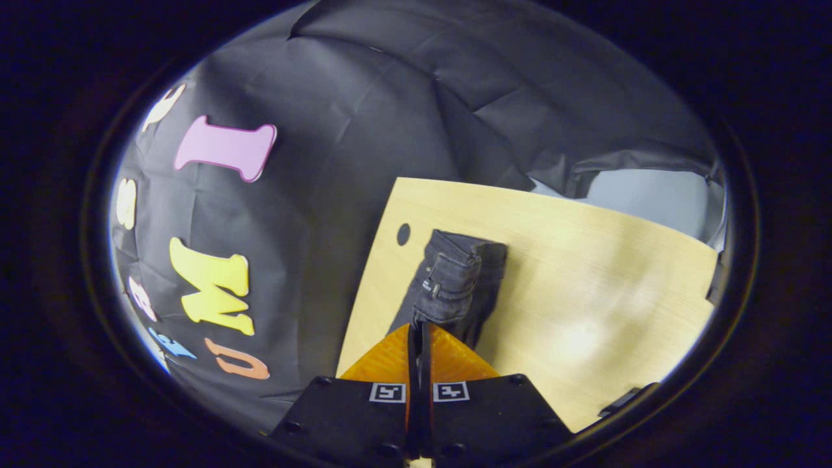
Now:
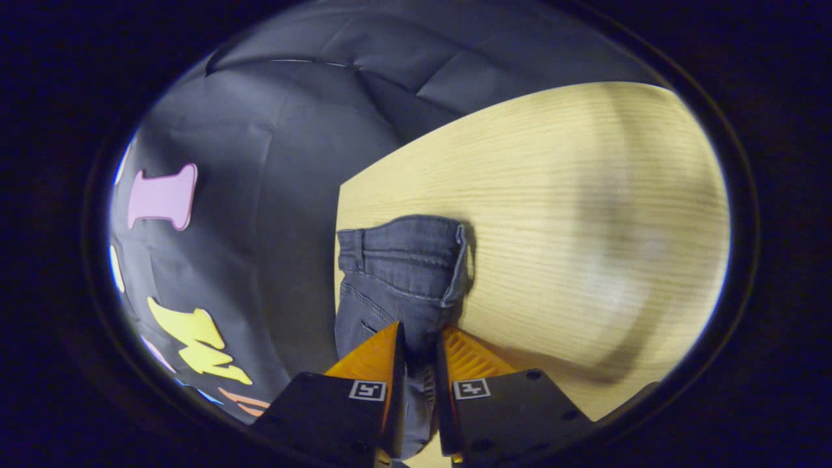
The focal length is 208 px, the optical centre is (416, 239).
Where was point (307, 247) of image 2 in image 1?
[357, 219]
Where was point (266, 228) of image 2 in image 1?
[328, 197]
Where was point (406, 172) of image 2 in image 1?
[475, 201]
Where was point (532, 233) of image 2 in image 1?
[529, 252]
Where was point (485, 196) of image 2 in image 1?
[516, 232]
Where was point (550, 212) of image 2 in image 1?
[538, 247]
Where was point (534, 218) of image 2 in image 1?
[532, 247]
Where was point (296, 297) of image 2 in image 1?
[334, 258]
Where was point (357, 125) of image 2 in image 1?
[424, 130]
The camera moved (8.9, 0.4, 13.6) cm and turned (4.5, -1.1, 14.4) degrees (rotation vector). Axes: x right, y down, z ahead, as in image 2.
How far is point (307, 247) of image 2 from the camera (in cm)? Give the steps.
In image 1: (357, 219)
Lens distortion: too large to triangulate
Estimated depth ≈ 42.8 cm
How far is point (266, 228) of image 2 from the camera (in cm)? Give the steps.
In image 1: (328, 197)
Lens distortion: too large to triangulate
Estimated depth ≈ 36.4 cm
